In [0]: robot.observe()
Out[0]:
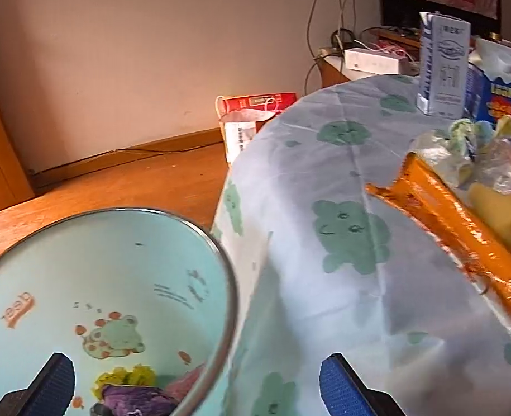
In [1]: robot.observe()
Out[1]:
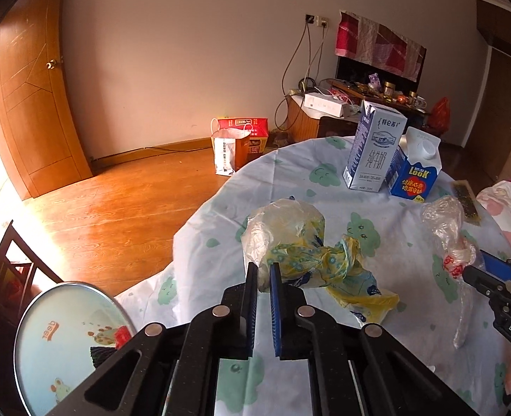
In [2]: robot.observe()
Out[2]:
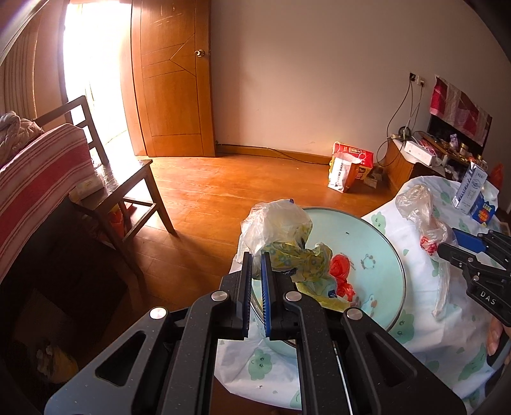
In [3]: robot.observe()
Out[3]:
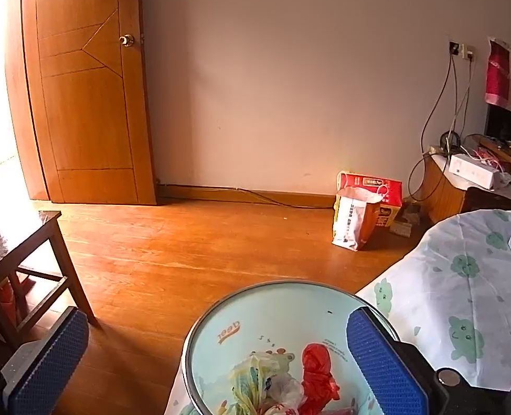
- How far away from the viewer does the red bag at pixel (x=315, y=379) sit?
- 359 mm
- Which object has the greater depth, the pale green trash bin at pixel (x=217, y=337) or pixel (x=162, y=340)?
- Pixel (x=162, y=340)
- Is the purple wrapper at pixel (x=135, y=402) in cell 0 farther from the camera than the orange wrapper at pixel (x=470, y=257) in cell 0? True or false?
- True
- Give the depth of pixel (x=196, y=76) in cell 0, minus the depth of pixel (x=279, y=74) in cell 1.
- 235 mm
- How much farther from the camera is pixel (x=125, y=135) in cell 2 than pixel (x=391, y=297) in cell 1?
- 2448 mm
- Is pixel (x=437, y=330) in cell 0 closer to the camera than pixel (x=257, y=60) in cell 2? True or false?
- True
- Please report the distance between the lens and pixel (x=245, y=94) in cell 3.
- 1641 mm
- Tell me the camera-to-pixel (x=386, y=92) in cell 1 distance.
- 1216 mm
